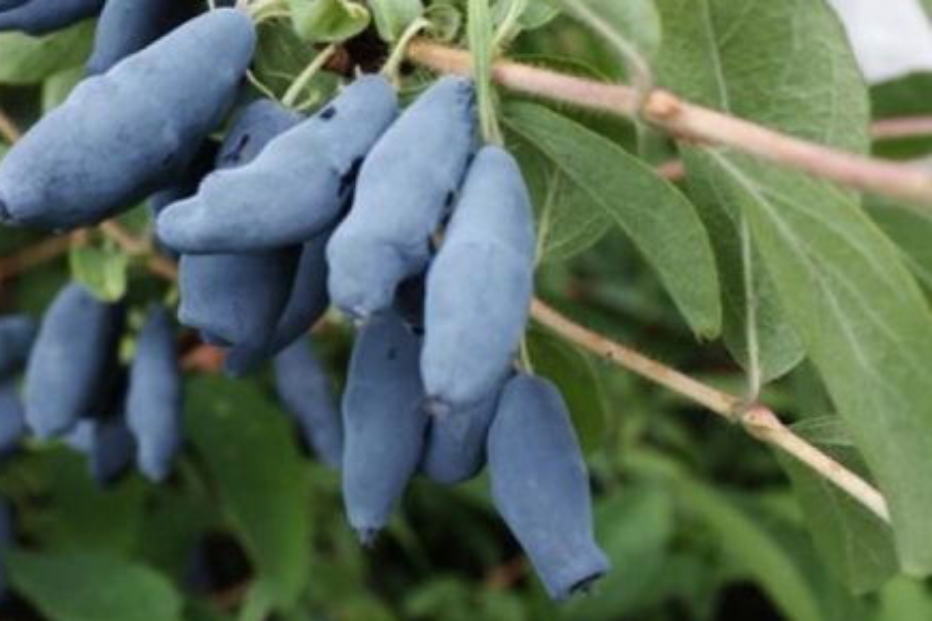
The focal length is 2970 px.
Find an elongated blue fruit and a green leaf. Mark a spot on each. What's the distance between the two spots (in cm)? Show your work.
Elongated blue fruit: pixel (125, 129), depth ≈ 23.5 cm
Green leaf: pixel (744, 58), depth ≈ 25.9 cm
Gap in the image plane ≈ 5.3 cm
Depth gap = 25.9 - 23.5 = 2.4 cm
Straight-line distance = sqrt(gap in the image plane^2 + depth gap^2) = sqrt(5.3^2 + 2.4^2) = 5.8 cm
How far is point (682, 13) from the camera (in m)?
0.258
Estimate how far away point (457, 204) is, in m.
0.232
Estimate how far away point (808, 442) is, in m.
0.276
